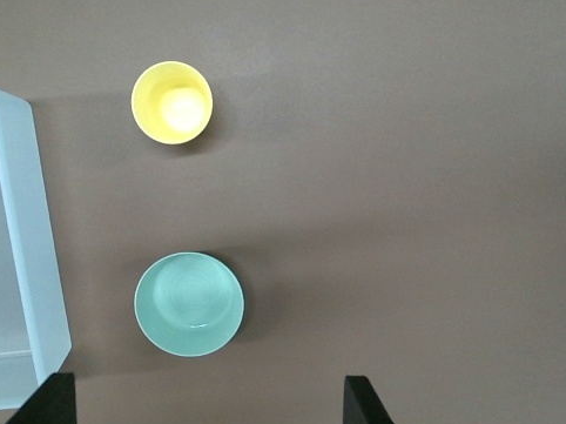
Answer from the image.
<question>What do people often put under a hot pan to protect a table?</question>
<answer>A trivet or heat mat</answer>
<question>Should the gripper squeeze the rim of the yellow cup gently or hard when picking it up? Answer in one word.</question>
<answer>Gently</answer>
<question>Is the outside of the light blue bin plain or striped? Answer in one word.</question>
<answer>Plain</answer>
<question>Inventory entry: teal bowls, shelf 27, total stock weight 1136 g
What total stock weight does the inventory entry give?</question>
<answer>1136 g</answer>
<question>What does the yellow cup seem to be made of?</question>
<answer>Plastic, by the look of it</answer>
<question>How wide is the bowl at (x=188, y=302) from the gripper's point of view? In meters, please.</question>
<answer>0.122 m</answer>
